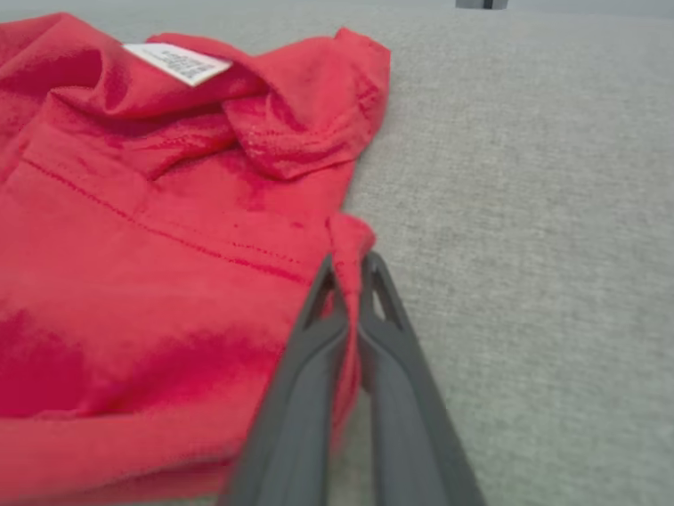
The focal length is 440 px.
**How far into the scene is pixel (560,356), counting from the camera (centimetres)?**
11.0 cm

**How far is pixel (567,499) located from pixel (230,380) (centimetres)?**
8.2 cm

**Find the depth of pixel (362,466). I need it in centimetres.**
10.1 cm

**So is pixel (30,80) further from the camera than 30 cm, would you say? (yes/no)**
No

**How do pixel (466,186) and pixel (15,488) compare, which is closer to the camera?**
Pixel (15,488)

**what is distance of pixel (567,499) to the camera
I need it in centimetres.**
9.2 cm

